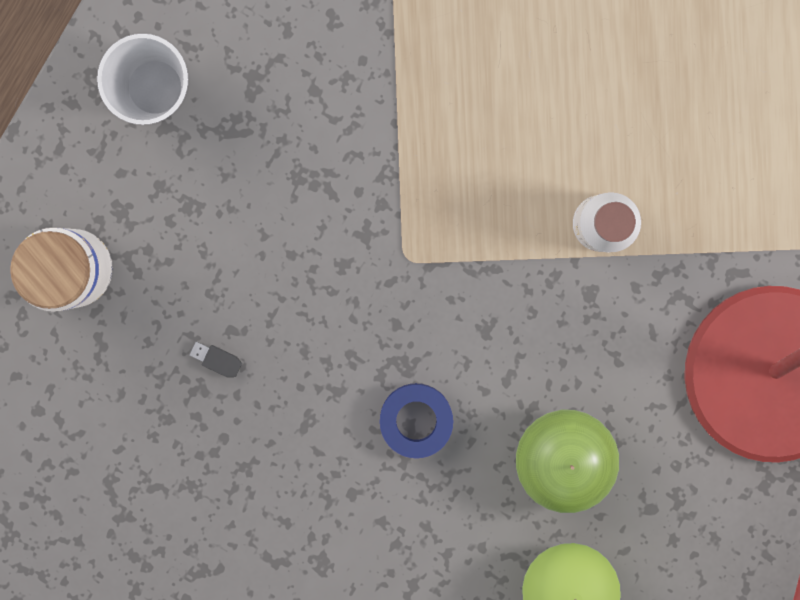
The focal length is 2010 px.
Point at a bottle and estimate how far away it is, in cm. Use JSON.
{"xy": [607, 222], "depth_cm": 148.4}
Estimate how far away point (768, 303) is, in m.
1.575
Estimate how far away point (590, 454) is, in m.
1.524
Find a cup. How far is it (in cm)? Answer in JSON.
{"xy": [142, 79], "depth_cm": 158.3}
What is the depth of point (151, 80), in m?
1.583
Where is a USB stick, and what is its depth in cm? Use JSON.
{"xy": [217, 359], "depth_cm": 158.4}
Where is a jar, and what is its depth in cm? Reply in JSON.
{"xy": [61, 269], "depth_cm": 147.5}
